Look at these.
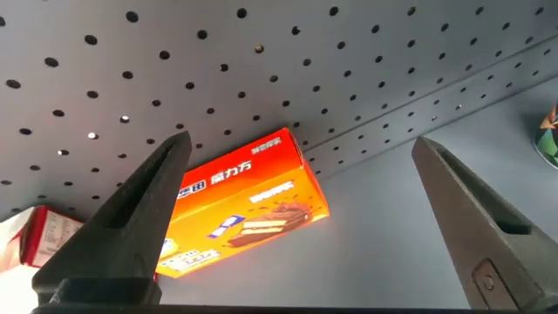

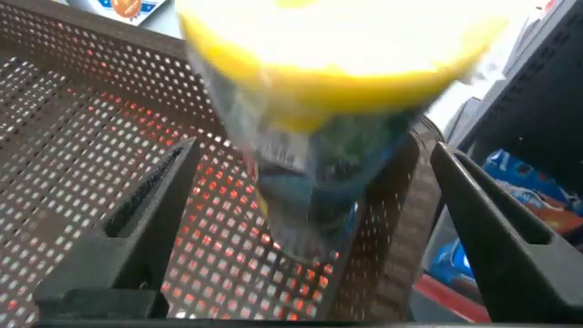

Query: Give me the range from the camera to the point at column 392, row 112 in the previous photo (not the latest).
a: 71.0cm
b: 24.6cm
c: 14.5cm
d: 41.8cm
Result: b
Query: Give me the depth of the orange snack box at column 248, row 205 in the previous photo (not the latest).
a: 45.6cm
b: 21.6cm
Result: b
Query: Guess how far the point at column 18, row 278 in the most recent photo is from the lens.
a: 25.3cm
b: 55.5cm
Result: a
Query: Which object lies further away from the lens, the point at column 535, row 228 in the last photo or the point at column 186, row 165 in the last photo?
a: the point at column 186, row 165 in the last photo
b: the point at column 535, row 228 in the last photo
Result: a
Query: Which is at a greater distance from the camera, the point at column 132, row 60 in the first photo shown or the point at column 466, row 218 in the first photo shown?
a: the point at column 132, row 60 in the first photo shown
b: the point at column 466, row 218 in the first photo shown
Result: a
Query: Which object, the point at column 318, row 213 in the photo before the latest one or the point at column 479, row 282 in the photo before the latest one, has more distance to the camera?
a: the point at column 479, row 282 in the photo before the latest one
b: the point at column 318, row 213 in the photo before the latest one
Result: b
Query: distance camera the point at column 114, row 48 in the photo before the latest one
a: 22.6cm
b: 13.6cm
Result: b
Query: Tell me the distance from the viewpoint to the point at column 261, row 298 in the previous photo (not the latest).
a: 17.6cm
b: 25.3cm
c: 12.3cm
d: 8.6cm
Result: b
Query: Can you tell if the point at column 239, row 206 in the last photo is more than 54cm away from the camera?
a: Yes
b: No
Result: b
